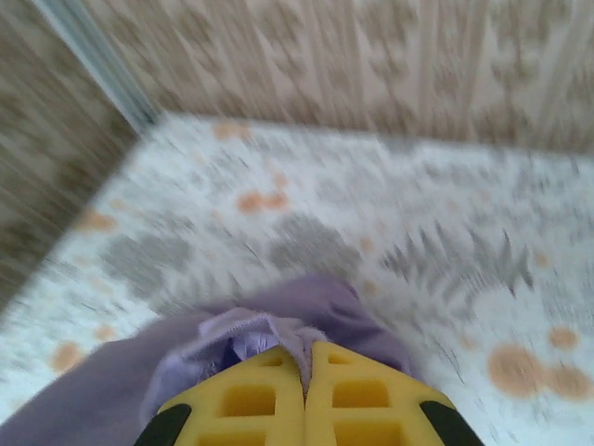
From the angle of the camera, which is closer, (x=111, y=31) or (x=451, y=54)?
(x=451, y=54)

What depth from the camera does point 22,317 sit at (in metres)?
0.501

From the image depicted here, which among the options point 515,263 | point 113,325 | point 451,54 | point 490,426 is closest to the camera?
point 490,426

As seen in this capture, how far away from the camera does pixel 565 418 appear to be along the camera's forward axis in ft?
0.978

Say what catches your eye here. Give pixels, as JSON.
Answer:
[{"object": "t-shirt", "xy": [278, 311]}]

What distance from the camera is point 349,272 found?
0.420 meters

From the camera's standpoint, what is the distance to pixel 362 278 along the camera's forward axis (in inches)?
16.21

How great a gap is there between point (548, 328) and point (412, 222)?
17.2cm

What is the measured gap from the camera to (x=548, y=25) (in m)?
0.353

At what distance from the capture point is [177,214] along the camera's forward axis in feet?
1.768

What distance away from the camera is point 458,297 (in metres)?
0.374

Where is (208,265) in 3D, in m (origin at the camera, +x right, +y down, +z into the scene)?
(-0.119, 0.055, 0.474)

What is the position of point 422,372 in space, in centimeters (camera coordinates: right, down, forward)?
(11.7, 14.2, 34.3)

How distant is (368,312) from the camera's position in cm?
38.8

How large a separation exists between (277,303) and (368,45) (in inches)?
12.87

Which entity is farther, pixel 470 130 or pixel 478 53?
pixel 470 130

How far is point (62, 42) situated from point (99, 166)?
21.3 centimetres

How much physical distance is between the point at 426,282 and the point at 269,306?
171 mm
